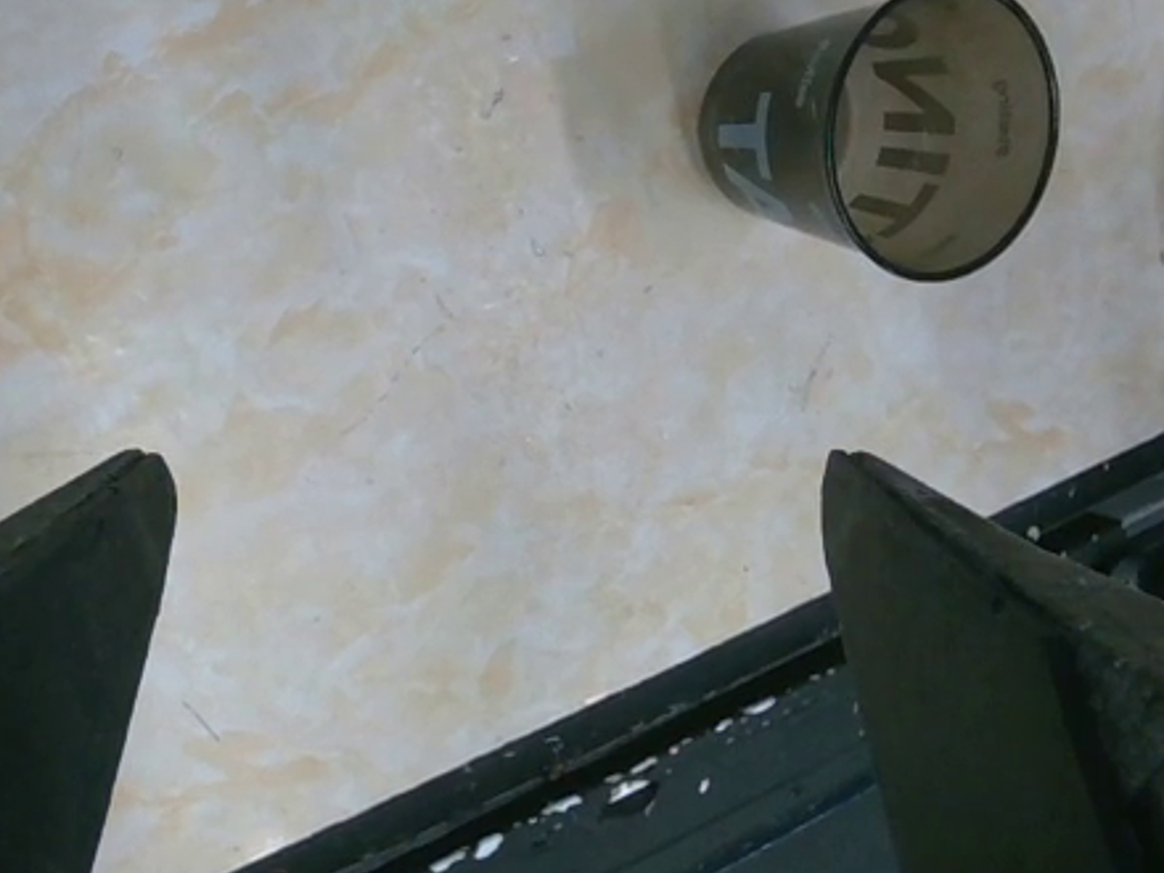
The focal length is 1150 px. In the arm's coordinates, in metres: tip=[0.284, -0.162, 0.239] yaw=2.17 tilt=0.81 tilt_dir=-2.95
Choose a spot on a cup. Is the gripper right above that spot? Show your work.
Cup: pixel (882, 112)
Going straight down, the gripper lands at: (214, 290)
Gap right in the image ≈ 0.232 m
Gap up in the image ≈ 0.058 m
Image right, in the arm's axes = (cos(yaw), sin(yaw)) = (cos(2.17), sin(2.17)) = (-0.564, 0.826)
Image up, in the arm's axes = (-sin(yaw), cos(yaw)) = (-0.826, -0.564)
Move = gap right * image right + gap up * image up = 0.232 * (-0.564, 0.826) + 0.058 * (-0.826, -0.564) = (-0.179, 0.159) m
Goal = tip + move = (0.284, -0.162) + (-0.179, 0.159) = (0.105, -0.003) m
Length of the move = sqrt((-0.179)^2 + 0.159^2) = 0.239 m
Lined up (within 0.02 m)? 0.239 >= 0.02, so no
